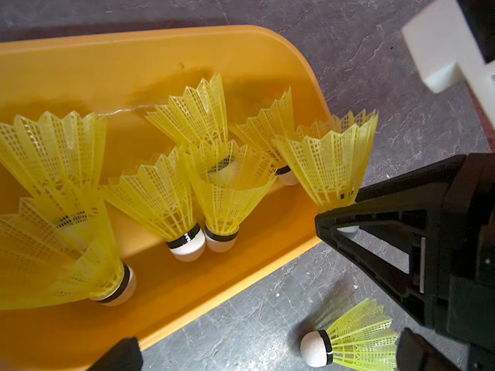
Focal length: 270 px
- How far forward must the end effector still travel before its fingertips draw even with the loose shuttlecock at column 350, row 341?
- ~9.6 cm
- Figure out whether the loose shuttlecock at column 350, row 341 lies left or right of the hand.
- Right
